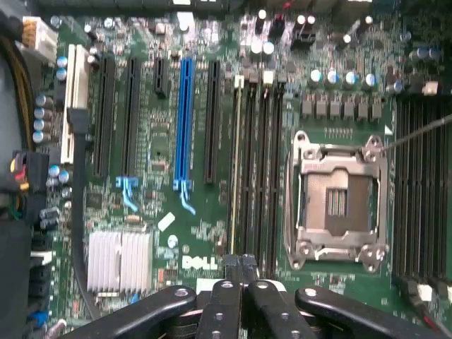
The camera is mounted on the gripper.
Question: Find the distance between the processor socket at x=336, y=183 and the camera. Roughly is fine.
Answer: Roughly 21 cm.

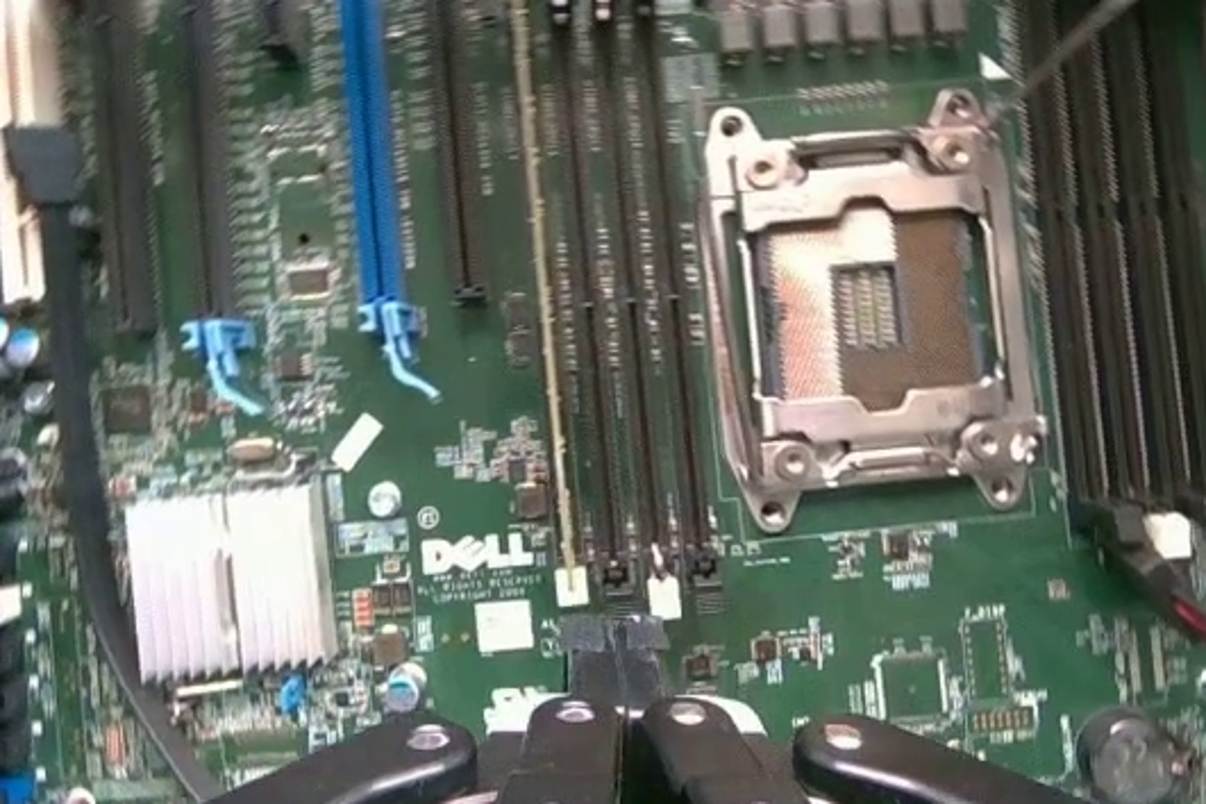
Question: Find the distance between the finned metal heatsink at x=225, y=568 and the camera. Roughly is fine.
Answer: Roughly 21 cm.

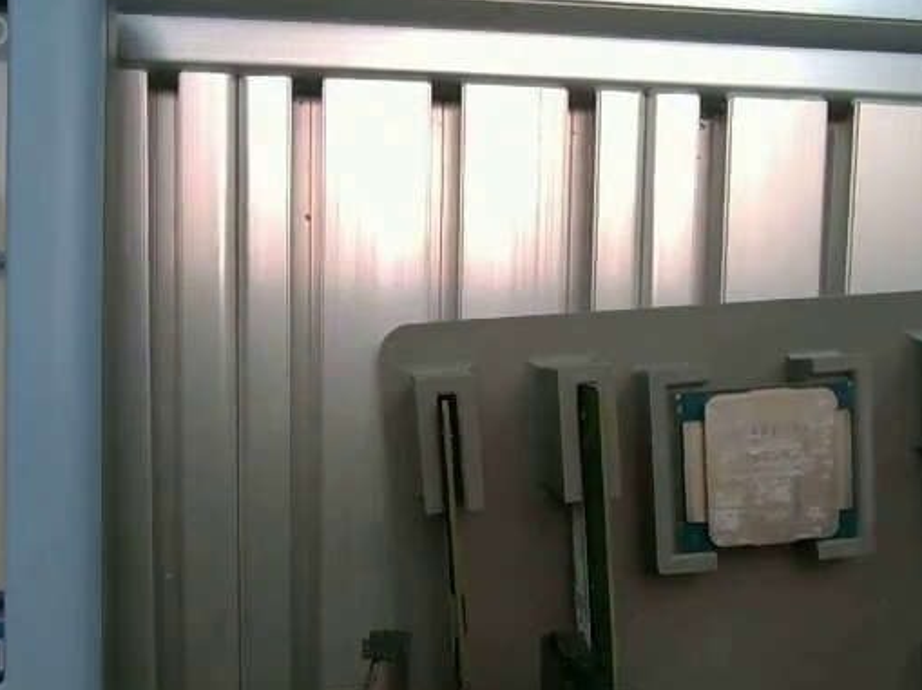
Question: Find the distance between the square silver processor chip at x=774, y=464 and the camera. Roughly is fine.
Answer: Roughly 20 cm.

